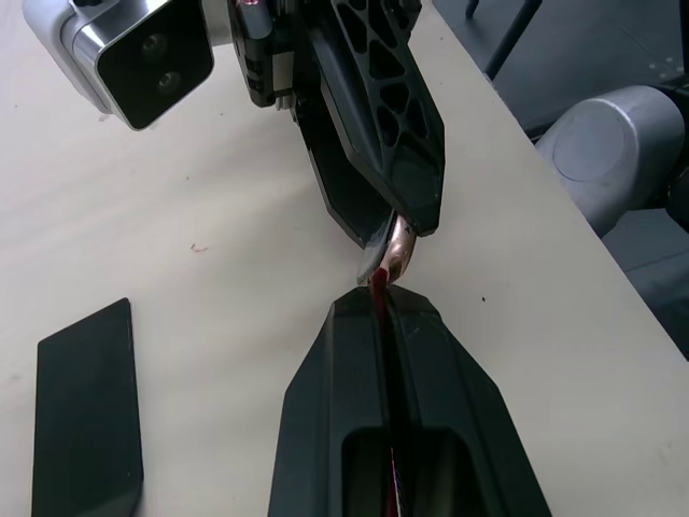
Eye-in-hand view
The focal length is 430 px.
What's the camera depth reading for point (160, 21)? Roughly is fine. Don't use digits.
twelve centimetres
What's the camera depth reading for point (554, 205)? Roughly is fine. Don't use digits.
eighteen centimetres
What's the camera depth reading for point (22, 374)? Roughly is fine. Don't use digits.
twenty-three centimetres
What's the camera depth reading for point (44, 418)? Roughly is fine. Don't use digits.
twenty centimetres
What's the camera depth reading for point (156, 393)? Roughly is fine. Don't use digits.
twenty centimetres
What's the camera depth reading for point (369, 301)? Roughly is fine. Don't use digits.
eight centimetres
